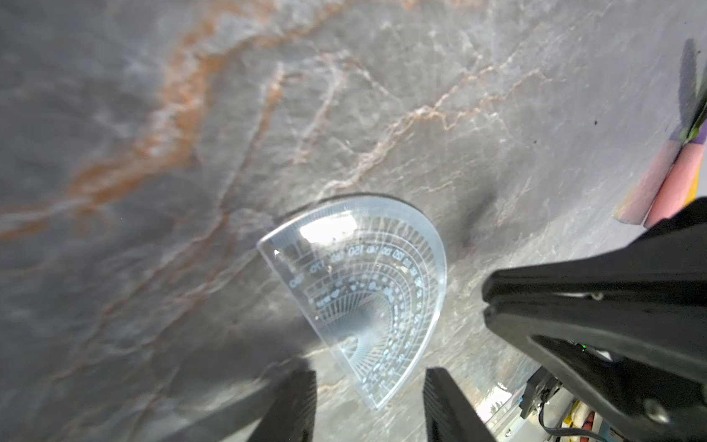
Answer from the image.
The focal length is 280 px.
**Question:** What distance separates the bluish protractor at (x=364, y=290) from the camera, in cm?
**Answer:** 9.6 cm

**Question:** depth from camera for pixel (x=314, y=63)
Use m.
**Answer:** 0.062 m

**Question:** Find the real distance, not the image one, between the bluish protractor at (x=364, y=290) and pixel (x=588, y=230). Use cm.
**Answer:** 22.6 cm

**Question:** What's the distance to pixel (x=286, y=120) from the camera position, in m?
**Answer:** 0.063 m

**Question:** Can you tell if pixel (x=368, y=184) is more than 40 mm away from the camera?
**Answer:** yep

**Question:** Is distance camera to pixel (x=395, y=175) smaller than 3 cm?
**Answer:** nope

